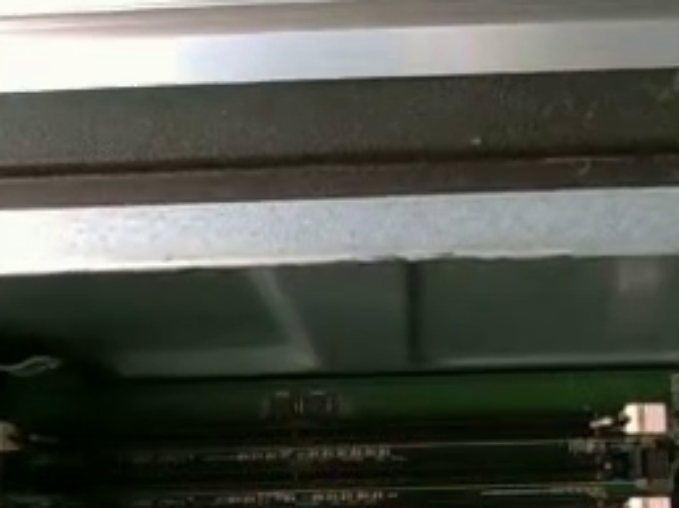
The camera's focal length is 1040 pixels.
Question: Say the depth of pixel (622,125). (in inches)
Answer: Roughly 4.1 inches.

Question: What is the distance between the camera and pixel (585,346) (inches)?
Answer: Roughly 9.0 inches.

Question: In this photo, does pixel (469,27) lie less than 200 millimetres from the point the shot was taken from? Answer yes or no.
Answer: No.

